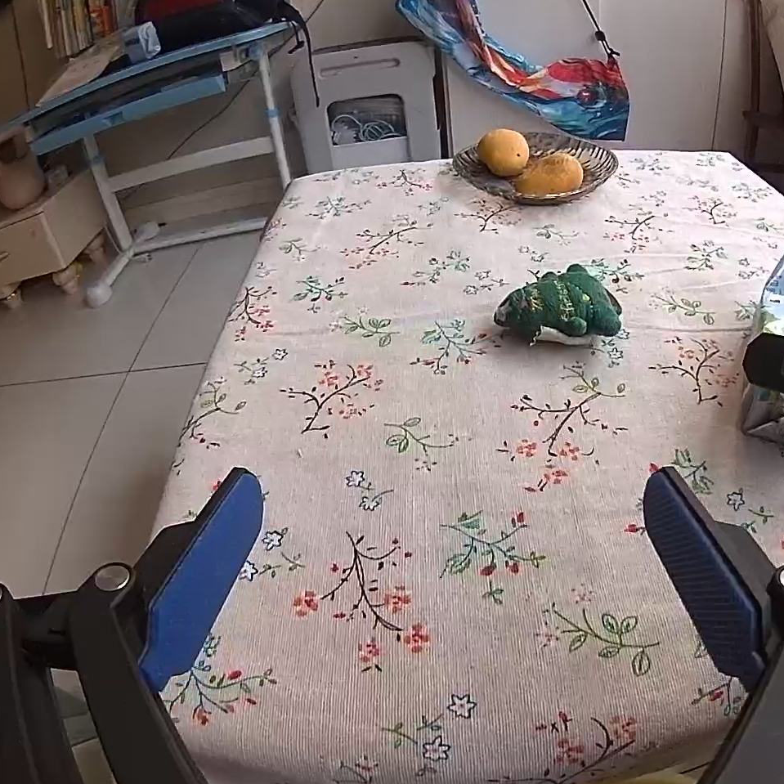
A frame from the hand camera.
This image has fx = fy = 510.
length (the green plush frog at column 560, row 315):
2.7 in
farther object (the blue desk at column 159, row 82 | the green plush frog at column 560, row 315):
the blue desk
straight-line distance the green plush frog at column 560, row 315 to the blue desk at column 159, row 82:
41.5 in
